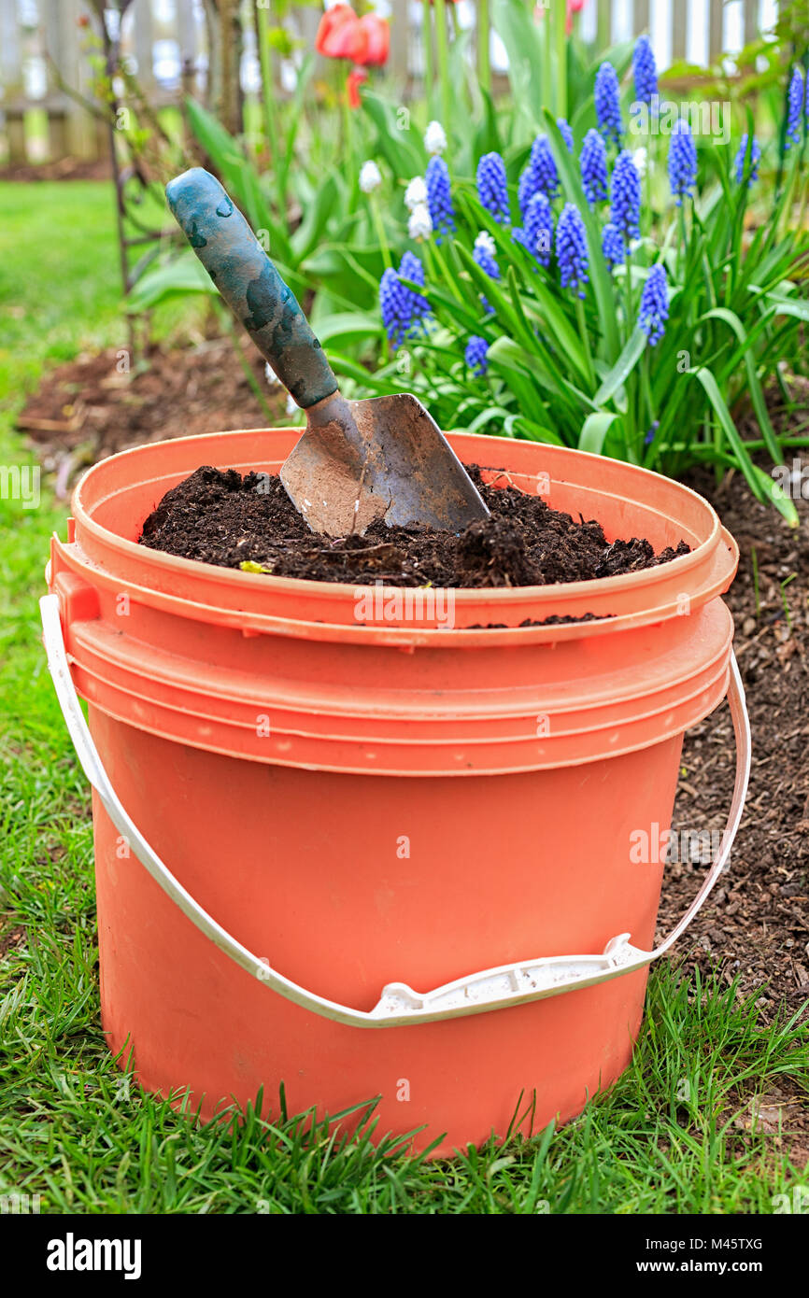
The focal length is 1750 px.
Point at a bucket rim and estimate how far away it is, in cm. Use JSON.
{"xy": [461, 595], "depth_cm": 73.8}
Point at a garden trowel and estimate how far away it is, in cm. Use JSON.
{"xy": [338, 430], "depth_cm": 89.9}
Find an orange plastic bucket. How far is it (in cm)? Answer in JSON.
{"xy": [380, 798], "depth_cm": 75.7}
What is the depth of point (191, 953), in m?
0.817
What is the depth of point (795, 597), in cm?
118.6
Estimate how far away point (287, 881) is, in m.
0.780
